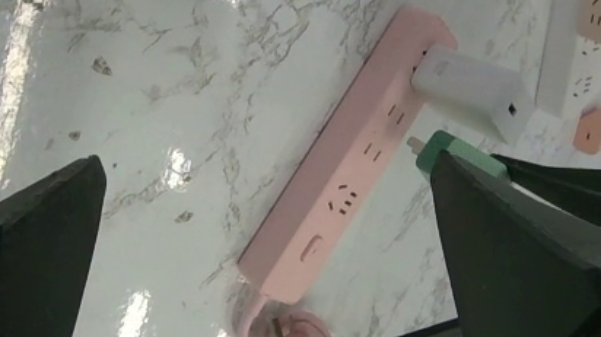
After a quarter turn to the right, which edge would the white plug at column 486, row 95 be closer to, the bottom or top?
Bottom.

After rotating the image 180 degrees, does the pink power strip appear to the left of the white plug?
No.

Cropping in from just one edge, from which edge, top or bottom, would the white plug survive longer than the pink power strip?
Bottom.

